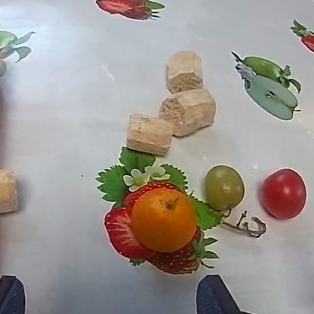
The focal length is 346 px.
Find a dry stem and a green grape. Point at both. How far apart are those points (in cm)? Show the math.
Dry stem: pixel (241, 228), depth ≈ 20.7 cm
Green grape: pixel (224, 186), depth ≈ 20.0 cm
Gap across the image ≈ 3.1 cm
Depth gap = 20.7 - 20.0 = 0.7 cm
Distance = √(gap across the image² + depth gap²) = √(3.1² + 0.7²) = 3.2 cm
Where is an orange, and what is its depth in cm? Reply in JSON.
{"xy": [164, 219], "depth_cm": 17.4}
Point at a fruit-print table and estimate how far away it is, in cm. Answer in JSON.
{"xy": [83, 62], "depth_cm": 27.1}
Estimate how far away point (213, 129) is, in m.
0.251
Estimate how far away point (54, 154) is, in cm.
21.8
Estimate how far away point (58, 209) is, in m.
0.199
